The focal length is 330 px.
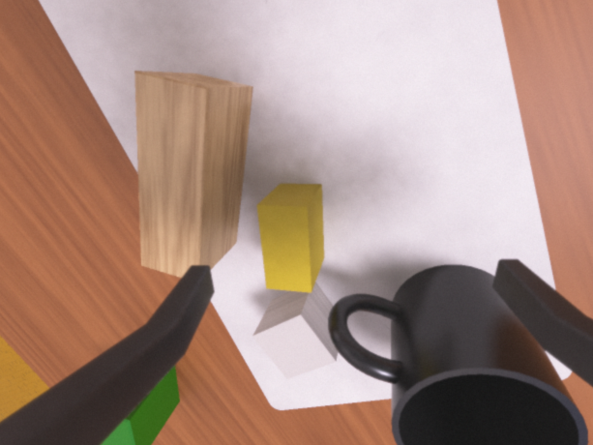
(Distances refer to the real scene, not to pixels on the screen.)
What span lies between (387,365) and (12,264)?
0.31 meters

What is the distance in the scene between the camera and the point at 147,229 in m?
0.17

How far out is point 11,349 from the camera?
1968mm

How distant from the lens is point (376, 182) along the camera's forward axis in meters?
0.18

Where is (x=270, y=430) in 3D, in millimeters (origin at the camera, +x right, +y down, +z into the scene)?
(-21, 177, 283)

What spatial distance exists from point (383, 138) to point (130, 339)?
14.1 cm

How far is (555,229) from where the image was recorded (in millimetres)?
162

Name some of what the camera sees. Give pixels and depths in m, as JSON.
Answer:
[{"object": "block", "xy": [292, 236], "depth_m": 0.160}, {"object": "cube", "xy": [297, 332], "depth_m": 0.185}, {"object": "mug", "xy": [455, 341], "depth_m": 0.132}]

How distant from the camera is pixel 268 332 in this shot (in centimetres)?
19.1

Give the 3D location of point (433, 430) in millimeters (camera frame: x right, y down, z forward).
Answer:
(70, 105, 163)

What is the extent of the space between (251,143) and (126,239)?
122 millimetres

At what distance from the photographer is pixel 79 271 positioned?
265 millimetres

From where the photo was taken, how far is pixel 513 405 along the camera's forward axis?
162 millimetres

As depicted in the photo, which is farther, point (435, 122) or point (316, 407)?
point (316, 407)

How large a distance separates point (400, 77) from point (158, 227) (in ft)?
0.45

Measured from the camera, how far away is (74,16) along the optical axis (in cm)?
18.5
